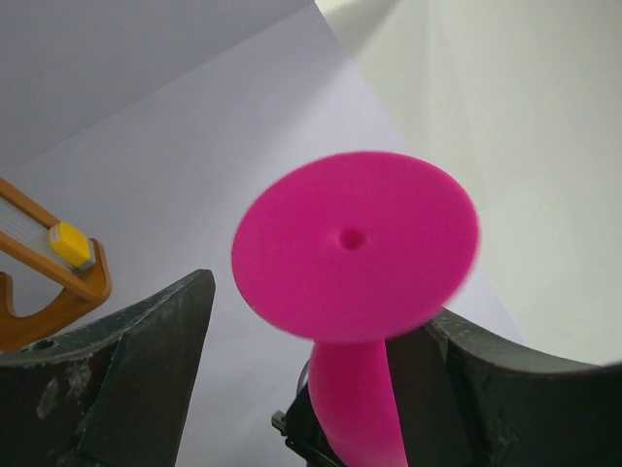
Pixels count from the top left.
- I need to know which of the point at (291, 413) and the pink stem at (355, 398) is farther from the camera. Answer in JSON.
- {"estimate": "point at (291, 413)"}
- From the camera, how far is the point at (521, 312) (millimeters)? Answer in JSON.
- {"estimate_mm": 825}
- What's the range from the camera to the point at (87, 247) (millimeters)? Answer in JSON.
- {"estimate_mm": 462}
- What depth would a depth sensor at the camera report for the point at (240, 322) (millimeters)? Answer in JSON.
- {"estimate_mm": 728}
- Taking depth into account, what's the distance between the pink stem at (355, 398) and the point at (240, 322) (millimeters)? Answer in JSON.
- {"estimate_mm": 590}
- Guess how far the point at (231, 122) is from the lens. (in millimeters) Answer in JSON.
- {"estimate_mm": 798}
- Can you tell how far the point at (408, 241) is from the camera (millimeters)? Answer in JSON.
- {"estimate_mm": 105}
